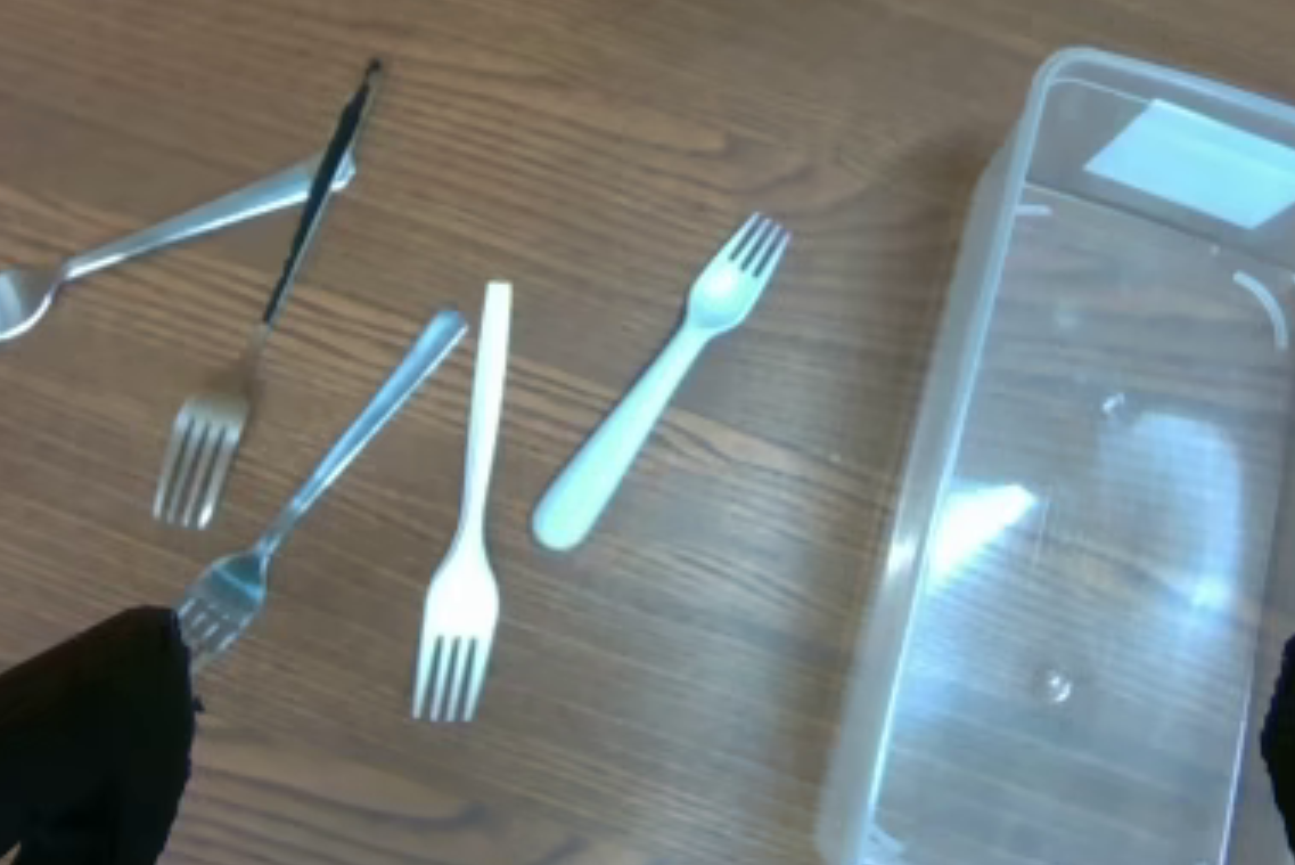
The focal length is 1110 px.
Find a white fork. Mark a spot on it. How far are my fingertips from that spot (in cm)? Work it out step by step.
Where the fingertips would meet: at (724, 666), depth ≈ 9.5 cm
White fork: at (462, 610), depth ≈ 42.0 cm
Forward = object depth - fingertip depth = 42.0 - 9.5 = 32.5 cm
Right of the fingertips ≈ -10.2 cm
Down from the fingertips ≈ 9.4 cm
Distance = sqrt(forward^2 + right^2 + down^2) = sqrt(32.5^2 + (-10.2)^2 + 9.4^2) = 35.3 cm
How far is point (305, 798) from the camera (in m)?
0.397
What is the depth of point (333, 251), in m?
0.454
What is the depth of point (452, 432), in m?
0.439
